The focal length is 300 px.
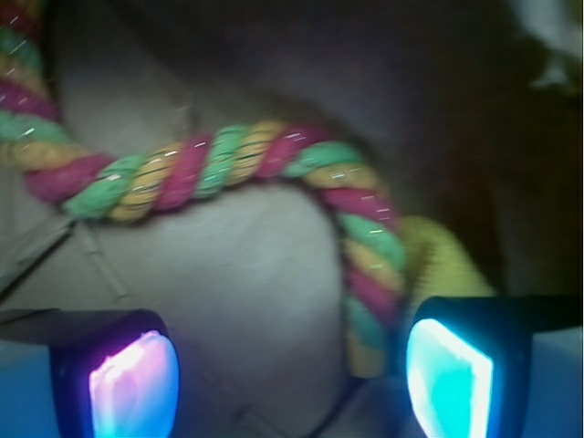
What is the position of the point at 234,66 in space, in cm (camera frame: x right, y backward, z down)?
(-1.5, -10.2, -5.4)

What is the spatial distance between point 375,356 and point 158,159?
89 mm

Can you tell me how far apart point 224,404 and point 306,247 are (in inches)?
2.27

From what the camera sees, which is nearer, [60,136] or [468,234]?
[60,136]

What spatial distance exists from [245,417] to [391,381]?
0.050 meters

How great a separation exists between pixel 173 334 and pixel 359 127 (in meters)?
0.089

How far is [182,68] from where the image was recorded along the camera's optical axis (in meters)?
0.100

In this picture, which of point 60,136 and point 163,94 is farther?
point 163,94

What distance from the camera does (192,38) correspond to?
101 mm

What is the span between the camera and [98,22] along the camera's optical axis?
0.095 metres

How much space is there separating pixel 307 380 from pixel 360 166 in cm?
7.3

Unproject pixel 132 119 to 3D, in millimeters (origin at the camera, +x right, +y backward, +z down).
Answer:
(-47, -96, -34)

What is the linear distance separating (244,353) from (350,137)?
7.9cm

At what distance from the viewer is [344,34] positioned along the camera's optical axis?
0.281ft

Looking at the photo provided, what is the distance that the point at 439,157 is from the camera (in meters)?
0.094

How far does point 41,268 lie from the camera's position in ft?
0.282

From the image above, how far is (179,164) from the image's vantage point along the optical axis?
82mm

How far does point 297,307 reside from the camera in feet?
0.335

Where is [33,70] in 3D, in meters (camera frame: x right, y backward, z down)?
(-0.069, -0.077, -0.043)

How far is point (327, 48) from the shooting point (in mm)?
89
